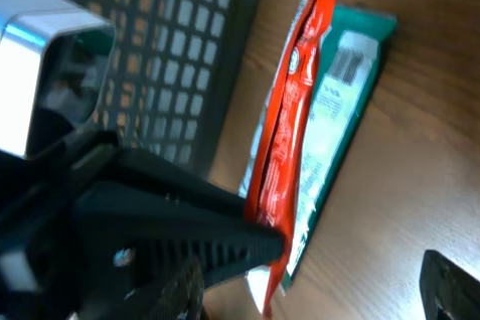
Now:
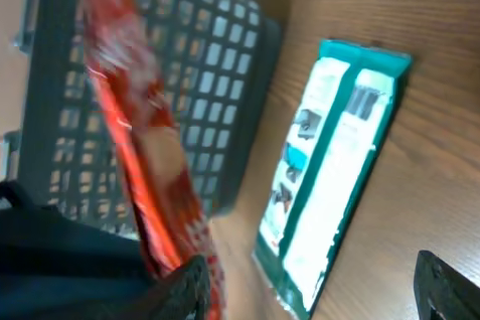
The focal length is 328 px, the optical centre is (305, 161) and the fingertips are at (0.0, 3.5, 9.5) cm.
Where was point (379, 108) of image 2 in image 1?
[363, 71]
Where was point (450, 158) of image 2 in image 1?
[433, 122]
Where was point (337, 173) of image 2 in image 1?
[319, 139]
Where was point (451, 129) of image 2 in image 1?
[435, 93]
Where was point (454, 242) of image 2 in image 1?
[435, 202]
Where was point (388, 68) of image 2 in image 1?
[373, 30]
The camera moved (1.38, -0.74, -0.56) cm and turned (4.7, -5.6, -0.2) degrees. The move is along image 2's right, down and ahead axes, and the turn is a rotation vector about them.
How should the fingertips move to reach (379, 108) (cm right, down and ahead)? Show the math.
In image 1: (363, 71)
Lens distortion: small
Without the rotation = (363, 71) rotated by (-4.7, 5.6, 0.2) degrees = (396, 98)
Shift in x = 396 - 379 = 17 px
Pixels from centre = 396 - 305 = 91 px
Depth = (focal length · move right - pixels from centre · move ahead) / shift = (328 · 1.38 - 91 · (-0.56)) / 17 = (452.64 - (-50.96)) / 17 = 503.6 / 17 = 29.6 cm
Right of the camera = (x - centre x) · depth / focal length = (379 - 305) · 29.6 / 328 = 6.7 cm
Down from the camera = (y - centre y) · depth / focal length = (108 - 161) · 29.6 / 328 = -4.8 cm
From the fingertips = (right, down, depth) - fingertips = (6.7, -4.8, 29.6) - (0.0, 3.5, 9.5) = (6.7, -8.3, 20.1) cm
Is that point where the fingertips would close? no
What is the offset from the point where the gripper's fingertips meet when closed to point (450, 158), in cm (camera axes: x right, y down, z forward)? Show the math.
In image 1: (433, 122)
Lens distortion: small
Without the rotation = (433, 122) rotated by (-4.7, 5.6, 0.2) degrees = (471, 148)
Shift in x = 471 - 450 = 21 px
Pixels from centre = 471 - 305 = 166 px
Depth = (focal length · move right - pixels from centre · move ahead) / shift = (328 · 1.38 - 166 · (-0.56)) / 21 = (452.64 - (-92.96)) / 21 = 545.6 / 21 = 26.0 cm
Right of the camera = (x - centre x) · depth / focal length = (450 - 305) · 26.0 / 328 = 11.5 cm
Down from the camera = (y - centre y) · depth / focal length = (158 - 161) · 26.0 / 328 = -0.2 cm
From the fingertips = (right, down, depth) - fingertips = (11.5, -0.2, 26.0) - (0.0, 3.5, 9.5) = (11.5, -3.7, 16.5) cm
Is that point where the fingertips would close? no
